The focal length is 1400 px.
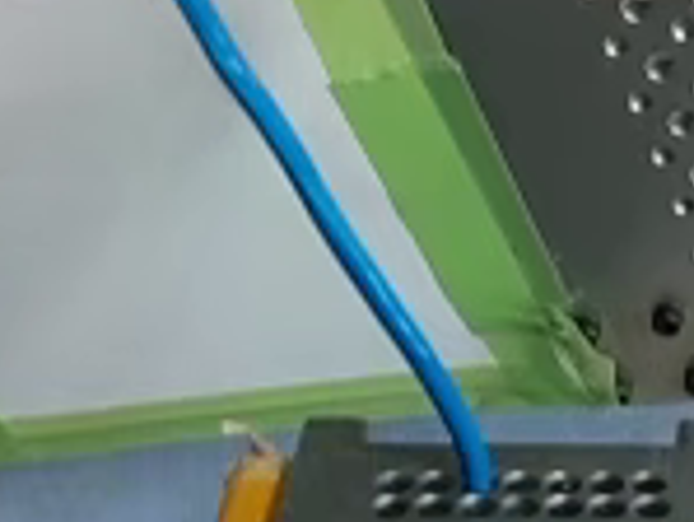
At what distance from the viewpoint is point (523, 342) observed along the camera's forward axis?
19.14 inches

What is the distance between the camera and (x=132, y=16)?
44.1cm

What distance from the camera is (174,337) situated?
550 mm

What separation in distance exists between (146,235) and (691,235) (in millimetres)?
197

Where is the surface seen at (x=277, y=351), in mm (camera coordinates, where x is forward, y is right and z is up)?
(538, -26, -35)

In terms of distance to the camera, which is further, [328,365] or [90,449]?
[90,449]

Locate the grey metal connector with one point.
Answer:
(514, 510)

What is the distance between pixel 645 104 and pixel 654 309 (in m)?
0.082

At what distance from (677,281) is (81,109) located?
0.205 m

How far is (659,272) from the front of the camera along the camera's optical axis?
1.449ft

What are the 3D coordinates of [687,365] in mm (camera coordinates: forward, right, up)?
(467, 115, -36)

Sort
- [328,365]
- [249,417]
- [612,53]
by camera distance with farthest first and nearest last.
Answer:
1. [249,417]
2. [328,365]
3. [612,53]

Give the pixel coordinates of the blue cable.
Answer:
[281,151]

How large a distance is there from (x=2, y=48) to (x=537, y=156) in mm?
182

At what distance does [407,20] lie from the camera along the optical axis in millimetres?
404

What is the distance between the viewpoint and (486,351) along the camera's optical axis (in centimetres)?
50.0

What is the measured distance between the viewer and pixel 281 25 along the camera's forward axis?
16.60 inches

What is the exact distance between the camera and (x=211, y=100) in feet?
1.487

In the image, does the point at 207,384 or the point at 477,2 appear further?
the point at 207,384
